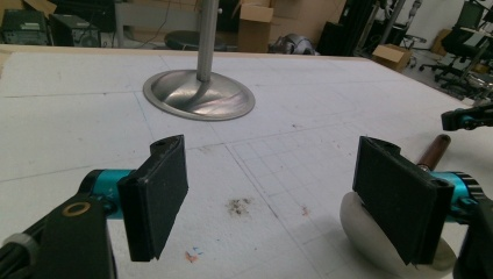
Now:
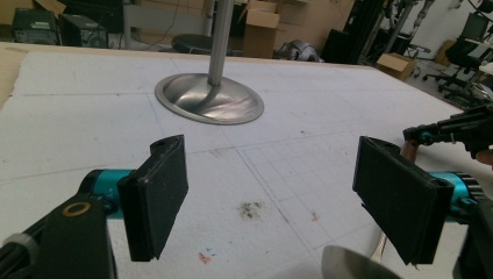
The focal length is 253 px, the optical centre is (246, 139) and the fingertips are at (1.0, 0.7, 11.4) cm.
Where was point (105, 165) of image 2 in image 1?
[89, 166]
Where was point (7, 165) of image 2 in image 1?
out of view
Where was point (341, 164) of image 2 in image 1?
[333, 157]
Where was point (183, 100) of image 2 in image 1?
[172, 97]
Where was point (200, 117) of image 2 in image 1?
[189, 114]
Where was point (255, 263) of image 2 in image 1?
[243, 260]
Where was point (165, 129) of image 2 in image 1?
[153, 128]
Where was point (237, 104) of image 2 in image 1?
[228, 99]
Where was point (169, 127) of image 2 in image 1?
[157, 125]
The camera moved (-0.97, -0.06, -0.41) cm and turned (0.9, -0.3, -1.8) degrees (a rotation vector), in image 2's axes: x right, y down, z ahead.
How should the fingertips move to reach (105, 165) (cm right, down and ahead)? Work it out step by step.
Match in image 1: (89, 166)
Lens distortion: small
Without the rotation = (89, 166) rotated by (-0.9, 0.3, 1.8) degrees = (90, 165)
Shift in x = 90 - 105 = -15 px
Pixels from centre = 90 - 246 = -156 px
Depth = (focal length · move right - pixels from centre · move ahead) / shift = (253 · (-0.97) - (-156) · (-0.41)) / (-15) = (-245.41 - 63.96) / (-15) = -309.37 / (-15) = 20.6 cm
Right of the camera = (x - centre x) · depth / focal length = (105 - 246) · 20.6 / 253 = -11.5 cm
Down from the camera = (y - centre y) · depth / focal length = (165 - 139) · 20.6 / 253 = 2.1 cm
Offset = (right, down, depth) - fingertips = (-11.5, 2.1, 20.6) - (1.0, 0.7, 11.4) = (-12.5, 1.4, 9.2) cm
Would the fingertips close on that exact spot? no
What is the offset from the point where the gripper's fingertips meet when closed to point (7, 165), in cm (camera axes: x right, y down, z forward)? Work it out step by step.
Match in image 1: out of view, so can't triangulate
Estimated depth ≈ 18.6 cm
Right of the camera ≈ -17.7 cm
Down from the camera ≈ 2.0 cm
Offset = (right, down, depth) - fingertips = (-17.7, 2.0, 18.6) - (1.0, 0.7, 11.4) = (-18.7, 1.3, 7.2) cm
Would the fingertips close on that exact spot? no
